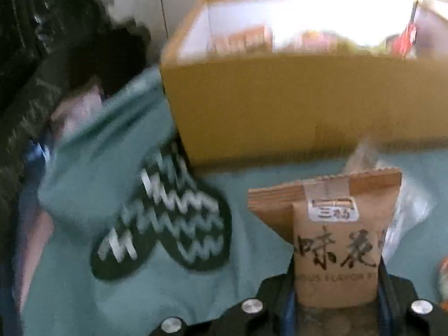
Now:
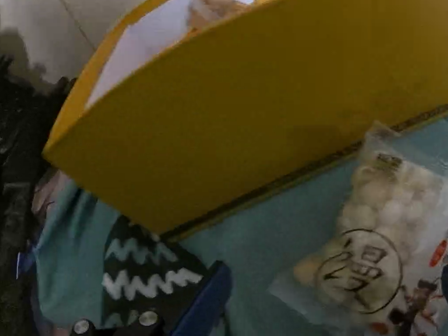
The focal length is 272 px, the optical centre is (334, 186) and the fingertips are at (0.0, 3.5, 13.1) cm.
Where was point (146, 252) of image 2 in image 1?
[174, 174]
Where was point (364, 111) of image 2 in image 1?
[364, 128]
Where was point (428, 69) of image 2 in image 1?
[412, 113]
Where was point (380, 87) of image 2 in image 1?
[379, 115]
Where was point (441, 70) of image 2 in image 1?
[420, 116]
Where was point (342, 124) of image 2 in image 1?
[348, 132]
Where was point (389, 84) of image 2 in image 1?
[384, 116]
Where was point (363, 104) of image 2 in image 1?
[365, 123]
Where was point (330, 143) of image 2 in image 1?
[336, 141]
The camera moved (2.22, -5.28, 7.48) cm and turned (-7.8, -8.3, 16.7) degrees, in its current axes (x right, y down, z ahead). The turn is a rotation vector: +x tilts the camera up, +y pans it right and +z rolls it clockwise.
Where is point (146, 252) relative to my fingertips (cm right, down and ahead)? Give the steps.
Same point in image 1: (174, 174)
Lens distortion: too large to triangulate
Estimated depth ~ 15.6 cm
Right of the camera ~ -13.5 cm
Down from the camera ~ 4.7 cm
From the fingertips = (right, down, depth) - fingertips = (-13.5, 4.7, 15.6) - (0.0, 3.5, 13.1) = (-13.5, 1.2, 2.5) cm
Would the fingertips close on that exact spot? no
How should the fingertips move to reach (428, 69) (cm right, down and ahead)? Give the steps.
Same point in image 1: (412, 113)
Lens distortion: too large to triangulate
Estimated depth ~ 14.5 cm
Right of the camera ~ 5.6 cm
Down from the camera ~ -7.0 cm
From the fingertips = (right, down, depth) - fingertips = (5.6, -7.0, 14.5) - (0.0, 3.5, 13.1) = (5.6, -10.5, 1.4) cm
Would the fingertips close on that exact spot? no
